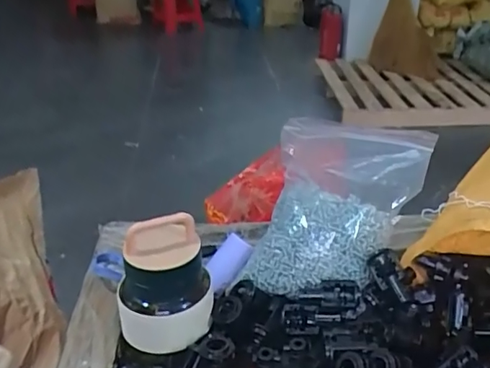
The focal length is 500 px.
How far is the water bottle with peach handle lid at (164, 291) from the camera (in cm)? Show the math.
Opposite edges: (164, 216), (164, 354)
Physical size: about 11.4 cm
Size in the image = 354 - 216 = 138 px
Depth = focal length * physical size / size in the image = 500 * 11.4 / 138 = 41.3 cm
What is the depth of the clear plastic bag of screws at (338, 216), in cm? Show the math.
Opposite edges: (339, 123), (289, 295)
Physical size: about 17.6 cm
Size in the image = sqrt((339 - 289)^2 + (295 - 123)^2) = 179 px
Depth = focal length * physical size / size in the image = 500 * 17.6 / 179 = 49.2 cm
